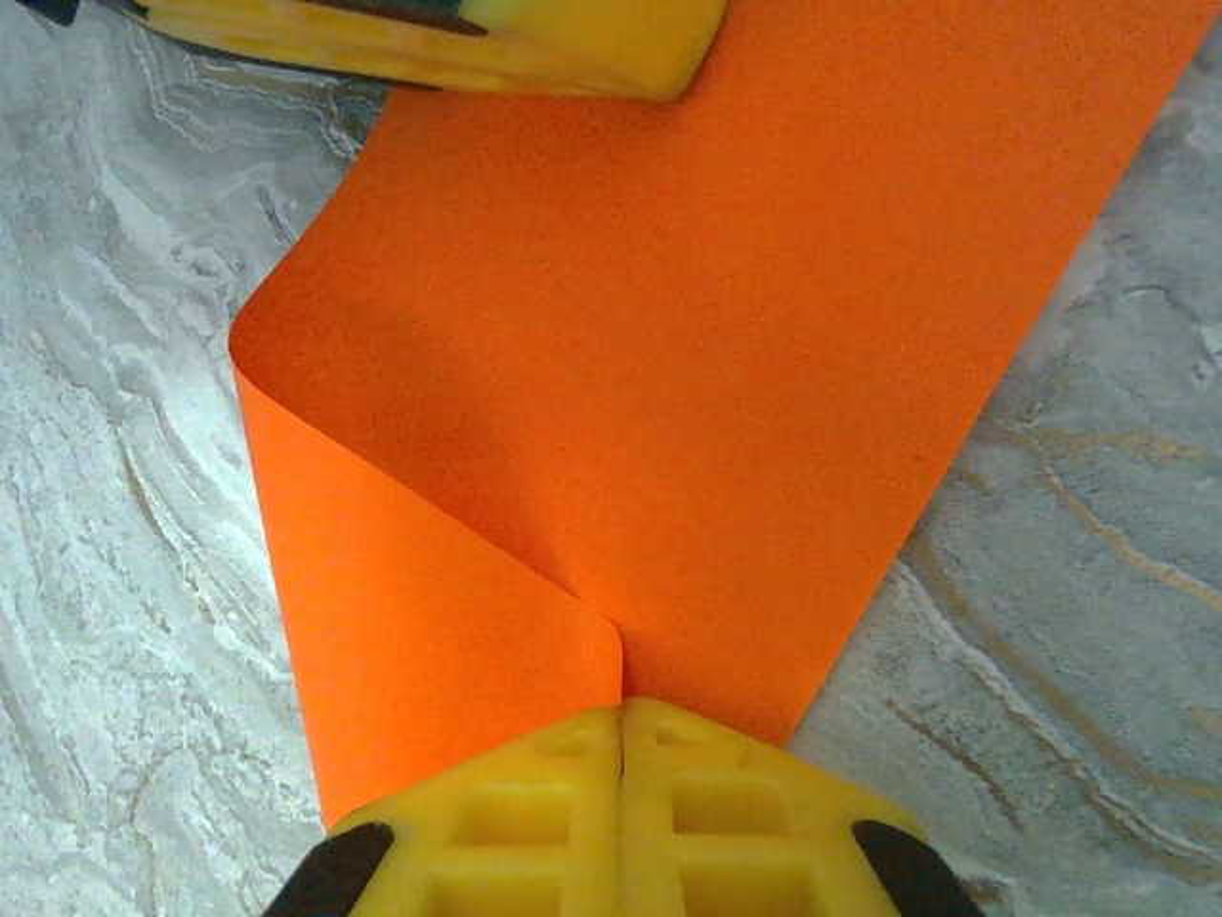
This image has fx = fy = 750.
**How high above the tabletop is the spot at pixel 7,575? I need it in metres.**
0.000 m.

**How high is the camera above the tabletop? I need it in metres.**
0.092 m.

